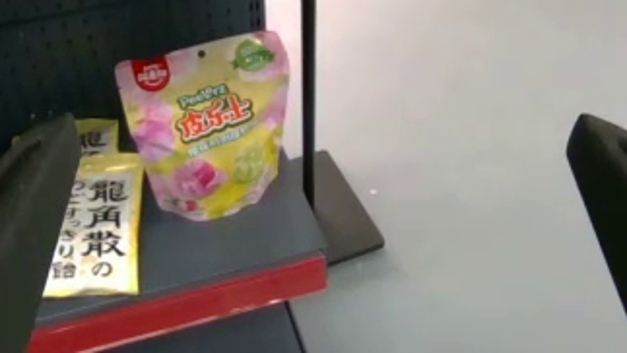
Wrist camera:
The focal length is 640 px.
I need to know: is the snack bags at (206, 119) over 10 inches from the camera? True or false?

true

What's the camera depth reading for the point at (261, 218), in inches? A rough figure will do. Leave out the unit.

29

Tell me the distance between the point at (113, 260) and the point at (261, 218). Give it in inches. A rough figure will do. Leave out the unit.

7

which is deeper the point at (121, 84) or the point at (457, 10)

point at (457, 10)

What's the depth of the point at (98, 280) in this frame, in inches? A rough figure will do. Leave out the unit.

26

